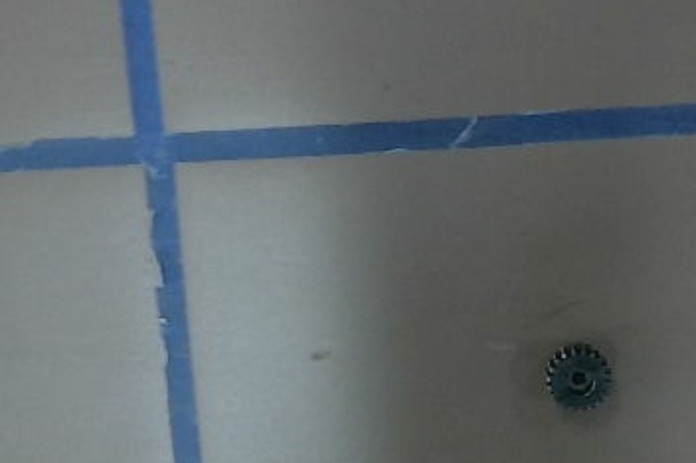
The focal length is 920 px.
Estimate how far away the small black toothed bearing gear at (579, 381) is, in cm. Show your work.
Actual size: about 2.3 cm
Edge pixels: (579, 343), (579, 408)
Size in pixels = 408 - 343 = 65 px
Depth = focal length * actual size / size in pixels = 920 * 2.3 / 65 = 32.6 cm
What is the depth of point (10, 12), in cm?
29.7
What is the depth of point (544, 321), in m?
0.312
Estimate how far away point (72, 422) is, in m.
0.325
